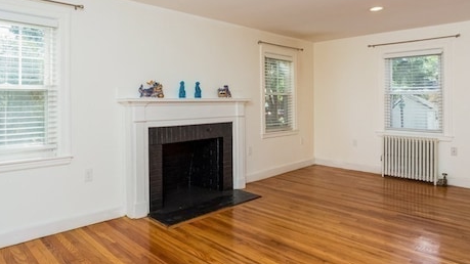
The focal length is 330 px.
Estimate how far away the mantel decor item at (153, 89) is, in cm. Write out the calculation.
Opposite edges: (138, 89), (163, 89)
Physical size ≈ 28.3 cm
Size in pixels = 163 - 138 = 25 px
Depth = focal length × physical size / size in pixels = 330 × 28.3 / 25 = 373.6 cm
